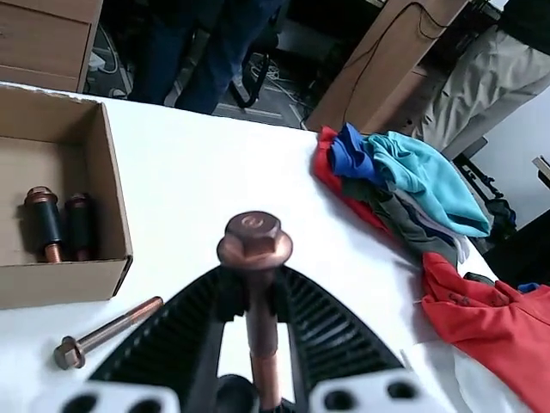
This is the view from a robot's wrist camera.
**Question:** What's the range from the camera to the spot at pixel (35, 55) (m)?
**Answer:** 1.100 metres

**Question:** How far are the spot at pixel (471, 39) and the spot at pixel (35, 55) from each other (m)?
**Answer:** 1.872 metres

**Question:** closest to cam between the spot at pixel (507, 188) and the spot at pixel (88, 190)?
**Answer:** The spot at pixel (88, 190)

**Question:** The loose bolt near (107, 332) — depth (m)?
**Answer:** 0.247 metres

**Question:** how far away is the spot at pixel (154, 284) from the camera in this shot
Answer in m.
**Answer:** 0.300 metres

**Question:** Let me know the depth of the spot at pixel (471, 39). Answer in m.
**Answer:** 1.911 metres

